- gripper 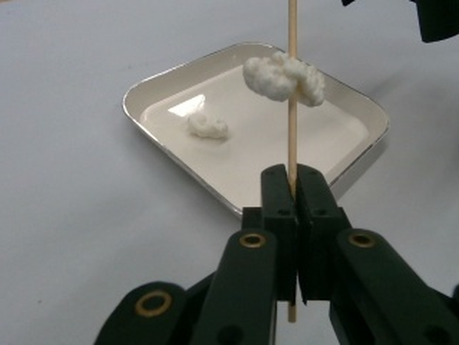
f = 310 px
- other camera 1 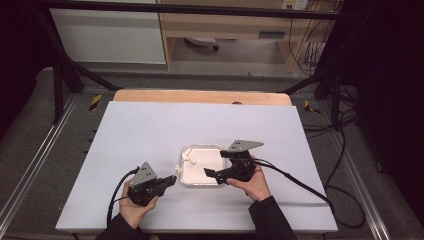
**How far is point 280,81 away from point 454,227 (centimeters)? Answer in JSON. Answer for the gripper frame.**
{"answer_cm": 17.4}

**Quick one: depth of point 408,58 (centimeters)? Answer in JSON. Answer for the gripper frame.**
{"answer_cm": 32.5}

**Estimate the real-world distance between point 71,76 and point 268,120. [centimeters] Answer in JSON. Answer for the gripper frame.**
{"answer_cm": 16.4}

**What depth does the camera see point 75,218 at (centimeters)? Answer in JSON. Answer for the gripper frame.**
{"answer_cm": 17.5}

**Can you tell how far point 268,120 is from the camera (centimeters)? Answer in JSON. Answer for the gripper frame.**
{"answer_cm": 23.6}

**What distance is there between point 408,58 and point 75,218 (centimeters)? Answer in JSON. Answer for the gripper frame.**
{"answer_cm": 35.1}

